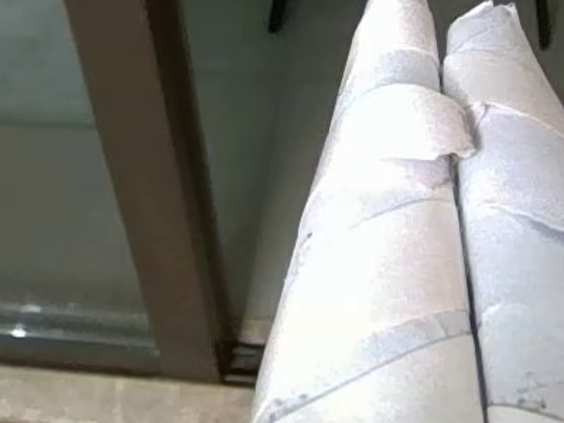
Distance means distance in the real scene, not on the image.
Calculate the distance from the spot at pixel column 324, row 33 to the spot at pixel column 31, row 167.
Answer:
0.95 meters.
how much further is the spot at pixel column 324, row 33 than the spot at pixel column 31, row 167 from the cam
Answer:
0.81 meters.
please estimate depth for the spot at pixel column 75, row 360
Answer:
1.40 meters.
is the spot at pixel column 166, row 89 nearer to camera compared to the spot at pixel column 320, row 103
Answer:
Yes.
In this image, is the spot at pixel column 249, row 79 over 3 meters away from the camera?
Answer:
No.
